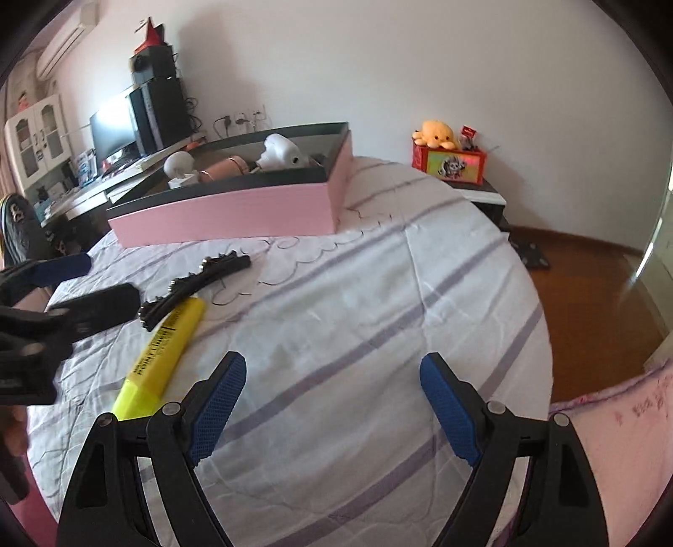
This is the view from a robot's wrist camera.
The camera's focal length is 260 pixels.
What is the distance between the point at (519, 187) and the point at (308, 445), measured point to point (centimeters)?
Estimated: 165 cm.
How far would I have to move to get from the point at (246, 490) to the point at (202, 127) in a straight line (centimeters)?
The distance is about 156 cm.
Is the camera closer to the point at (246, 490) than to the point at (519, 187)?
yes
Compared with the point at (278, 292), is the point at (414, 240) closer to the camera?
no
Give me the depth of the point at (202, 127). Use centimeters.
Roughly 110 cm from the viewpoint.
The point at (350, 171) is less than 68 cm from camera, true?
yes
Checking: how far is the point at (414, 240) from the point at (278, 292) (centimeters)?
Close to 11 cm.
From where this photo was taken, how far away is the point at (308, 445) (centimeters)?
I'd say 9 cm.
